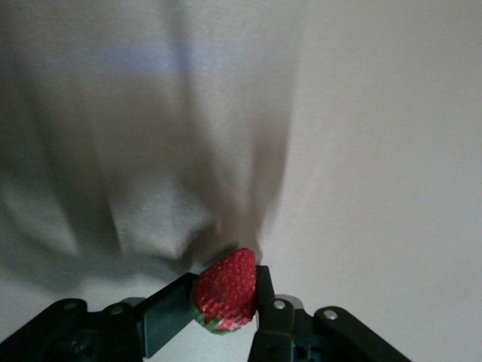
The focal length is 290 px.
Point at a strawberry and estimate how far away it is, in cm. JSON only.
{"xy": [223, 301], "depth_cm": 12.3}
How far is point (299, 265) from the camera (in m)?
0.170
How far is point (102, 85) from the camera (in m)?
0.089
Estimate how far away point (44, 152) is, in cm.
9.4
